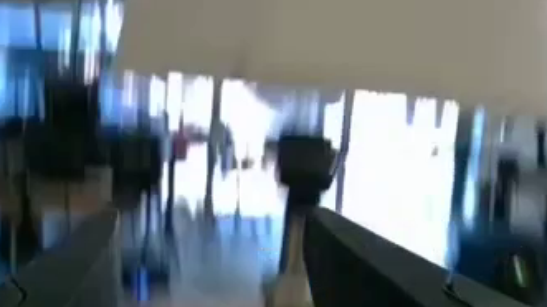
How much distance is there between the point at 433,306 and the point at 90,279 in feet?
0.152

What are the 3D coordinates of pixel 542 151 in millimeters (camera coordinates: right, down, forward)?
(1735, -19, 3896)

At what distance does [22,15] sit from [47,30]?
6.31 inches

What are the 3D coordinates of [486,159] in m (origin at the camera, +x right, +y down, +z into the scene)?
(1.432, 0.037, 4.014)

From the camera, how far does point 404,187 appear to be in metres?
4.168

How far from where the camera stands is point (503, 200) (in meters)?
3.974

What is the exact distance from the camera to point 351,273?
95mm

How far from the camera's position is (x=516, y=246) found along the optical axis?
11.430ft

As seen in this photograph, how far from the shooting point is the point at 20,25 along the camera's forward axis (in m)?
2.864

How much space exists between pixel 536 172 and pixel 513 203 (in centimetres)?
25.1

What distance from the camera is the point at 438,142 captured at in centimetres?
410.0

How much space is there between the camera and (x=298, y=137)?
32.9 cm

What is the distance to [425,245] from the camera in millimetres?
4120

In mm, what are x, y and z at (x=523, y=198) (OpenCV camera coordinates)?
(1622, 300, 3920)

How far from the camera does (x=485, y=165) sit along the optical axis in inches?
158.12

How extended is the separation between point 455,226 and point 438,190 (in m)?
0.272
